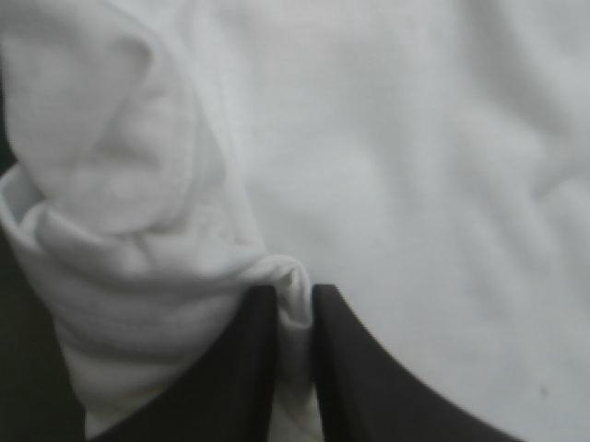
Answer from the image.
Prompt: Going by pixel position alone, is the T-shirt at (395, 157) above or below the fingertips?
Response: above

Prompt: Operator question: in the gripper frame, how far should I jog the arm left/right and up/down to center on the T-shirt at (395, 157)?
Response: right by 29 mm; up by 36 mm

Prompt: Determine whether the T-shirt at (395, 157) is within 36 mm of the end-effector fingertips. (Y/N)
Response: N

